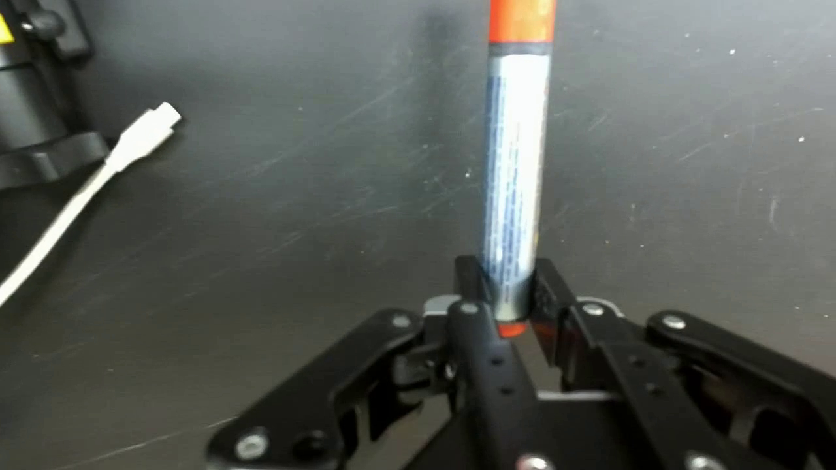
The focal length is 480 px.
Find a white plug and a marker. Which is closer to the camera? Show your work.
White plug: pixel (144, 134), depth ≈ 19.3 cm
Marker: pixel (515, 177), depth ≈ 15.0 cm
Comparison: 15.0 < 19.3
Answer: marker
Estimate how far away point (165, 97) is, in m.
0.195
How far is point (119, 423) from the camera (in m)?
0.254
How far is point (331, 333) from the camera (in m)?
0.241
